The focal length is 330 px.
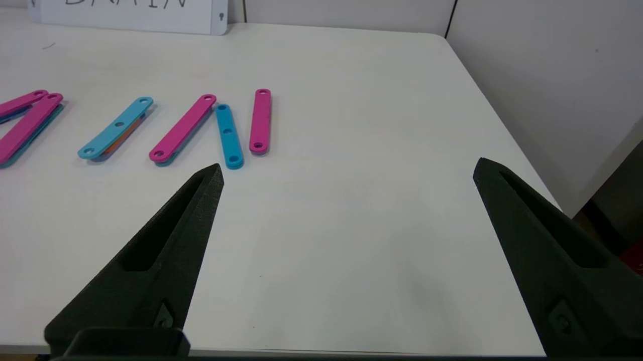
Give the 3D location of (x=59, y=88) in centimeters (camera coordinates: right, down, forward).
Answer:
(-34.8, -12.7, 42.5)

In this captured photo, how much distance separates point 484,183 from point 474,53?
56.0cm

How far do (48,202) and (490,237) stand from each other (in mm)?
390

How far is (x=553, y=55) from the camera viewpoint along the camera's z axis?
16.81 inches

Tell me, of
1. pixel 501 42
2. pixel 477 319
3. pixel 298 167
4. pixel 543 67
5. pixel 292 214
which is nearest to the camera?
pixel 477 319

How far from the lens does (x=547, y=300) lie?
0.084 meters

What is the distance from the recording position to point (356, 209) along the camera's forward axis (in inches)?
11.78

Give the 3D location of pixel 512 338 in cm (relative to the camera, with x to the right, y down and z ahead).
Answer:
(12.7, 10.4, 22.0)

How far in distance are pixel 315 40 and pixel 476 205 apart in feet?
1.405

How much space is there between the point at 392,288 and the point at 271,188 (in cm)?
14.4

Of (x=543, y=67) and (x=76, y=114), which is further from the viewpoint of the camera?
(x=543, y=67)

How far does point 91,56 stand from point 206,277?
1.504 ft

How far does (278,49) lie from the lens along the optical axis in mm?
551

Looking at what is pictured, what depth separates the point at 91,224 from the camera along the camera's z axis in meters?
0.273

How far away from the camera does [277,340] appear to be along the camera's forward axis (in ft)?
0.703

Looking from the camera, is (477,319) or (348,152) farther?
(348,152)

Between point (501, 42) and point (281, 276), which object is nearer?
point (281, 276)

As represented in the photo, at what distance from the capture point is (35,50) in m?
0.506

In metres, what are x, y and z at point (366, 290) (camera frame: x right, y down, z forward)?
(0.031, 0.078, 0.242)

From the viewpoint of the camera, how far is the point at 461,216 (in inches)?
11.73

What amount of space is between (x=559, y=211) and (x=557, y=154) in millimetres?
427

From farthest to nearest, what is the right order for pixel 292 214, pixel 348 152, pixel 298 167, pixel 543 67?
pixel 543 67, pixel 348 152, pixel 298 167, pixel 292 214

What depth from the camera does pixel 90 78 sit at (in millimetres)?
449
